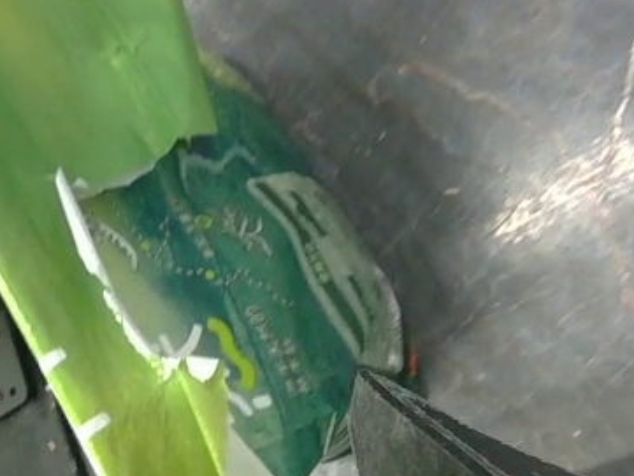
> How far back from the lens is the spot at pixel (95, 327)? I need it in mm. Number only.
182
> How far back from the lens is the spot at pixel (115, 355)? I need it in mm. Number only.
181
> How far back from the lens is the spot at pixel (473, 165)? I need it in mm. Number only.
331
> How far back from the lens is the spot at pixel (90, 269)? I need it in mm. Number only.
190
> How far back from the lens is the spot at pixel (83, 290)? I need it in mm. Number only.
186
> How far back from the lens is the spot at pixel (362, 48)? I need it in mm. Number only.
360
